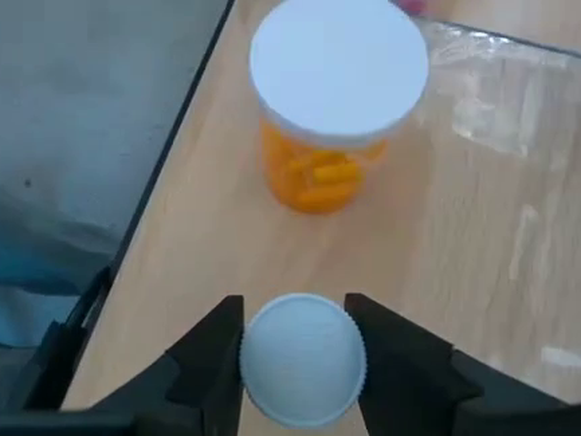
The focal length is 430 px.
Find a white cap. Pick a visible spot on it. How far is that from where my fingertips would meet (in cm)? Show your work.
Where the fingertips would meet: pixel (301, 314), depth ~ 10.9 cm
White cap: pixel (337, 48), depth ~ 11.0 cm
Forward = object depth - fingertip depth = 11.0 - 10.9 = 0.1 cm
Right of the fingertips ~ 0.9 cm
Down from the fingertips ~ -6.7 cm
Distance = sqrt(forward**2 + right**2 + down**2) = sqrt(0.1**2 + 0.9**2 + (-6.7)**2) = 6.8 cm
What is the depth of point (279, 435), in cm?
14.8
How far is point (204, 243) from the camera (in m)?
0.17
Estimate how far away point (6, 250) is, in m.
0.56
